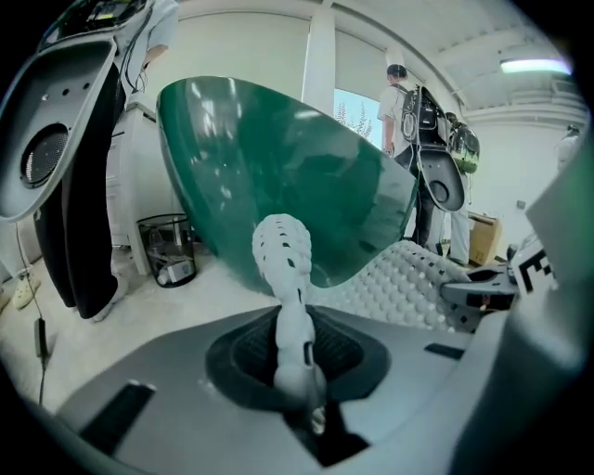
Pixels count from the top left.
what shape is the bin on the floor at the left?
Round, roughly cylindrical

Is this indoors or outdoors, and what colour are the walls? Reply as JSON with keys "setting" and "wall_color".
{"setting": "indoors", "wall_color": "white"}

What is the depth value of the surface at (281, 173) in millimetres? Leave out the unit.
290

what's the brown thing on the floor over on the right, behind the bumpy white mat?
A cardboard box, by the look of it

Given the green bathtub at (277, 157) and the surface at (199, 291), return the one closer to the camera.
green bathtub at (277, 157)

